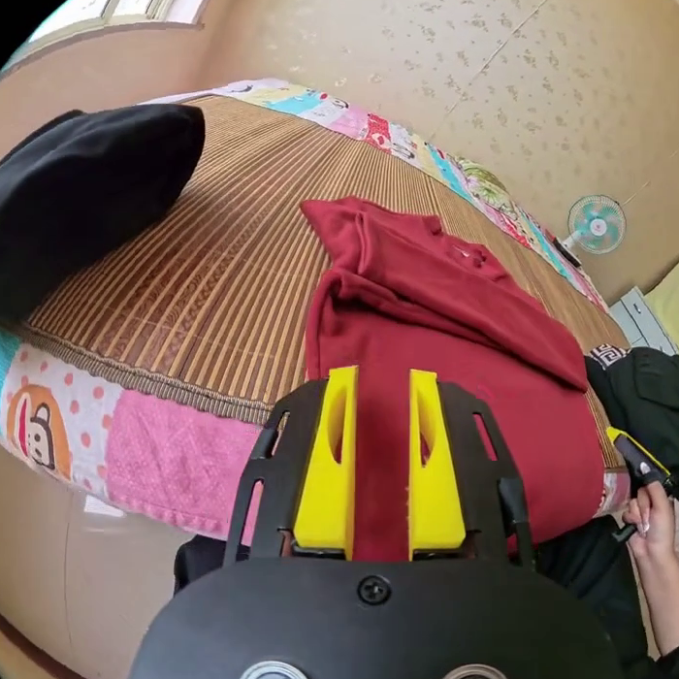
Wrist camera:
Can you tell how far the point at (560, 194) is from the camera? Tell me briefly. Roughly 140.6 centimetres.
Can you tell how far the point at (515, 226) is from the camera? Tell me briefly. Roughly 113.0 centimetres.
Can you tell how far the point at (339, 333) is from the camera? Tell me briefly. Roughly 25.0 centimetres.
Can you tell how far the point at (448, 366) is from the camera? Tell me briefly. Roughly 27.9 centimetres.
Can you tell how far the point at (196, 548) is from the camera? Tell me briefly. Roughly 22.0 centimetres.
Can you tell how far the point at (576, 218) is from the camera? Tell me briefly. Roughly 130.6 centimetres.
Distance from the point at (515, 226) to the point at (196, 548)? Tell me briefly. About 158.9 centimetres.
